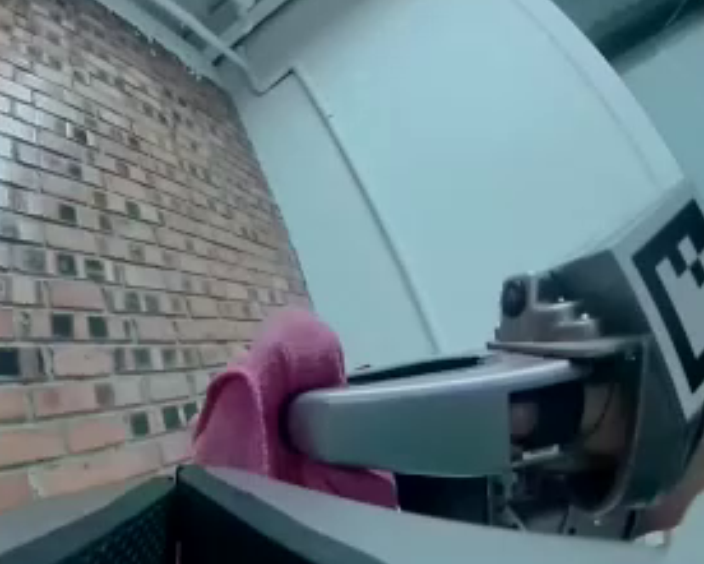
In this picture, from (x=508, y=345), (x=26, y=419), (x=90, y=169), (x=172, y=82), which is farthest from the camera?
(x=172, y=82)

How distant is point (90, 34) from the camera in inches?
36.29

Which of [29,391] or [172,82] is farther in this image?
[172,82]

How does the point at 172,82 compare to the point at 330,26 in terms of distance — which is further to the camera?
the point at 330,26

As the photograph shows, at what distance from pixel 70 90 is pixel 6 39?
0.212 meters

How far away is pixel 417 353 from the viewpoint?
1.510 meters

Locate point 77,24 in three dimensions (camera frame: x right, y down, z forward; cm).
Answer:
(-78.8, -87.3, 87.8)

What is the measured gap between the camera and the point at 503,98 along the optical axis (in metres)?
1.536

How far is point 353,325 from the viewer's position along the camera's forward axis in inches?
63.16

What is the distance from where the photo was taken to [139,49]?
46.93 inches

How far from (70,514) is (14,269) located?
0.601 m

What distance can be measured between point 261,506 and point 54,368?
57.3 centimetres

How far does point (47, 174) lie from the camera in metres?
0.570

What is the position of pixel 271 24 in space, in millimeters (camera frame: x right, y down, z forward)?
(-334, -1449, 1939)

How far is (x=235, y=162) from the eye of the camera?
5.142 ft

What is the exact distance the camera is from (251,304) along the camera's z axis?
1158mm

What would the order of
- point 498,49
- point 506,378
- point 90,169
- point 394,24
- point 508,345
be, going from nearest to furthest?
point 506,378 < point 508,345 < point 90,169 < point 498,49 < point 394,24

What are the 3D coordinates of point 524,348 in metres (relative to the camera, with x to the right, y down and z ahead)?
(0.074, 0.027, 0.175)

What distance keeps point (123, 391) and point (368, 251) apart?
3.913 feet

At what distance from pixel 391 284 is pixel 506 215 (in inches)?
19.22

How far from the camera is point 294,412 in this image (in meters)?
0.135

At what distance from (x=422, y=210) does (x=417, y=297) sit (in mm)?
334

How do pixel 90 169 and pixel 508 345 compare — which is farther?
pixel 90 169
